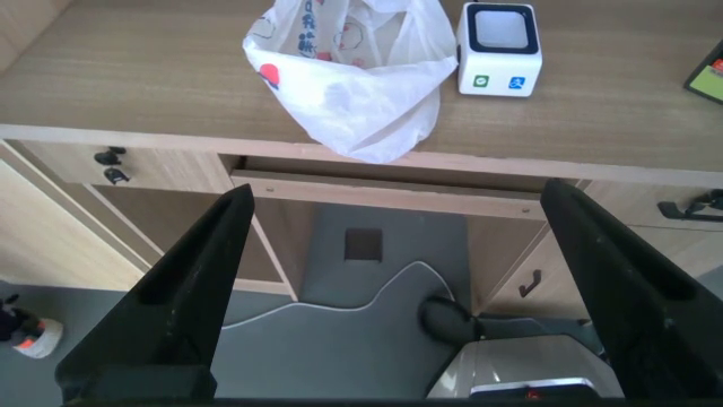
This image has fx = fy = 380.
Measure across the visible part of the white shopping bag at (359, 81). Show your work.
True size ≈ 20.6 cm
Edges: (267, 81), (441, 81)
Apparent size = 441 - 267 = 174 px
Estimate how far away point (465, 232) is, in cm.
120.7
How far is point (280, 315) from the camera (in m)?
1.07
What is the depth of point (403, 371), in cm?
98.5
